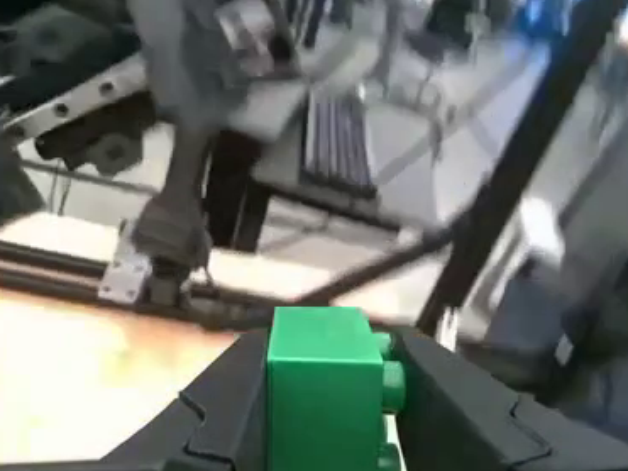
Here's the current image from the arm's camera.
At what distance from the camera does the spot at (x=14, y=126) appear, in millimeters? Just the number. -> 212
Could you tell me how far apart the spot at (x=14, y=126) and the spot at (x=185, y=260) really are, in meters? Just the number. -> 0.468
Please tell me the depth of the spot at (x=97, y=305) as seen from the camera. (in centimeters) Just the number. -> 69.2
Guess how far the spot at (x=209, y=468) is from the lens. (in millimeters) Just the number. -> 56
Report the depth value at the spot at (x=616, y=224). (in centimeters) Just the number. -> 148.1
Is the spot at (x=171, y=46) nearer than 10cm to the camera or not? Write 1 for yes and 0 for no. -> 0
